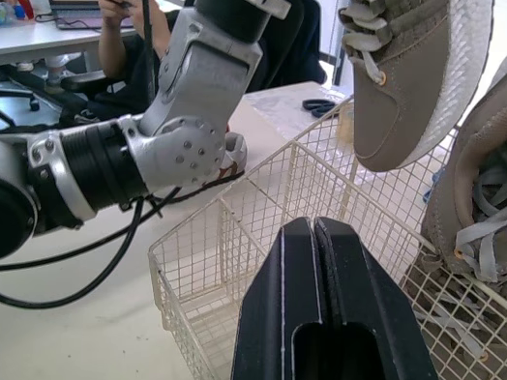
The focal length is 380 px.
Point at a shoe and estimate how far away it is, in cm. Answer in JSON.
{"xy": [416, 41], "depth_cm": 20.7}
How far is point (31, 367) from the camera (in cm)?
33.2
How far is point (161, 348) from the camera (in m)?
0.36
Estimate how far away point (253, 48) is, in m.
0.24
